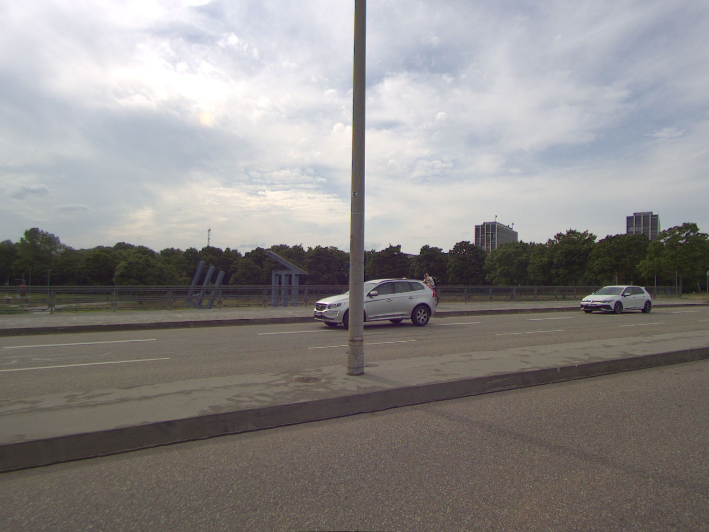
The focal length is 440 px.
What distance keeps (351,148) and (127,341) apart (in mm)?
7158

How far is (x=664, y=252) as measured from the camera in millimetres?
63028

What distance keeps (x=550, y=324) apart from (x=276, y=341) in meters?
9.21

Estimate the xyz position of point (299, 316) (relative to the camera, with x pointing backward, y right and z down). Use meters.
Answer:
(-17.22, -2.20, 1.93)

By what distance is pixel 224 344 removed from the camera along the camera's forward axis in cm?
927

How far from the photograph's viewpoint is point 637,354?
7.29m

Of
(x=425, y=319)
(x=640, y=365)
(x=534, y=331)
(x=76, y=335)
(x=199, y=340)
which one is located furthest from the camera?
(x=425, y=319)

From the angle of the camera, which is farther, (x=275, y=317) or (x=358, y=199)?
(x=275, y=317)

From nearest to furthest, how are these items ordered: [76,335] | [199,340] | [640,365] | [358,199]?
[358,199]
[640,365]
[199,340]
[76,335]

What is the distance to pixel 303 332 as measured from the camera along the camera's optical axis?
38.4 ft

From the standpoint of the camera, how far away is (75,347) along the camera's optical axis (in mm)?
8736

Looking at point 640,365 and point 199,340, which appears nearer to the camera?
point 640,365

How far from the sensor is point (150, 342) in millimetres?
9465

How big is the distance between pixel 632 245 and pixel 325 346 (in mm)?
79379

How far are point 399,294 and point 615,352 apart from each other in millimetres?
8793

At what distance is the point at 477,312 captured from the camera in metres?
20.7

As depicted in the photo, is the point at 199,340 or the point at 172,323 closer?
the point at 199,340

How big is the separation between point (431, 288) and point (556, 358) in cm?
982

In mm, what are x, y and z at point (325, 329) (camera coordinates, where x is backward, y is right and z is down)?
(-12719, -877, 1779)

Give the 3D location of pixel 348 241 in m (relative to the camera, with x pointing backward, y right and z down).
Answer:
(-5.49, -0.08, -0.29)

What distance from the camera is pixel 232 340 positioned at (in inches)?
387

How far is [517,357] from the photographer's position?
20.6 ft

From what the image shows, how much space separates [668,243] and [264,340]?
72.2 meters
